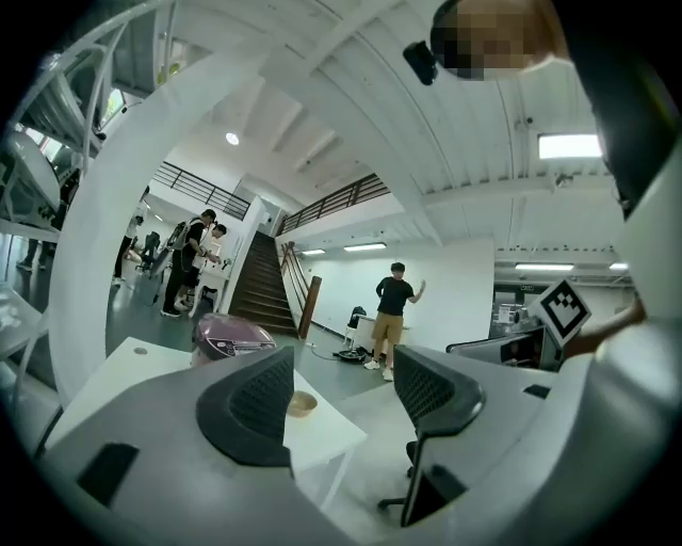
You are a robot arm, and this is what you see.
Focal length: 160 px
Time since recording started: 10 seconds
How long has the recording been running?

10 seconds

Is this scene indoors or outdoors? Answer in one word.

Indoors

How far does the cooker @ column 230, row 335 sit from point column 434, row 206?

241 centimetres or so.

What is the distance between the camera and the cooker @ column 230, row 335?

It's about 39 centimetres away.

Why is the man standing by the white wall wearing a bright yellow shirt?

His shirt is actually black, not bright yellow.

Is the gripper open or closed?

The gripper is open, with a gap between its two jaws.

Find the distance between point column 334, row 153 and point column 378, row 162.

I'd say 520 centimetres.

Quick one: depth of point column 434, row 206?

Maybe 192 centimetres.

